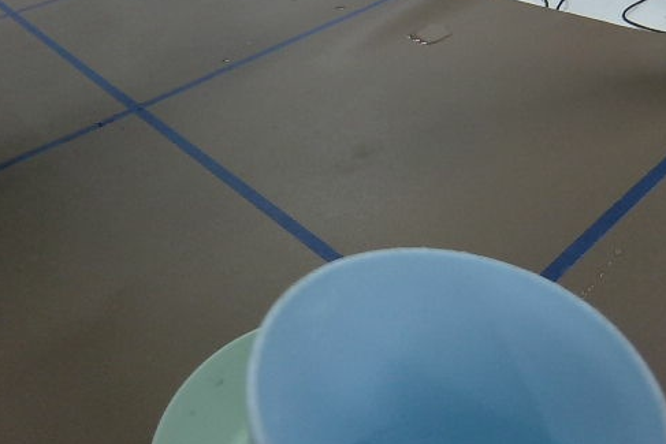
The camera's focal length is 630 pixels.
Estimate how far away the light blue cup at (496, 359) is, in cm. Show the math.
Physical size: about 9.9 cm
Edge pixels: (250, 359), (642, 359)
Apparent size = 642 - 250 = 392 px
Distance from the camera = focal length * physical size / apparent size = 630 * 9.9 / 392 = 15.9 cm
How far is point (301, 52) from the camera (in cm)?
65.4
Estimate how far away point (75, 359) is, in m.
0.350
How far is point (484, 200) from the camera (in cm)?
42.6
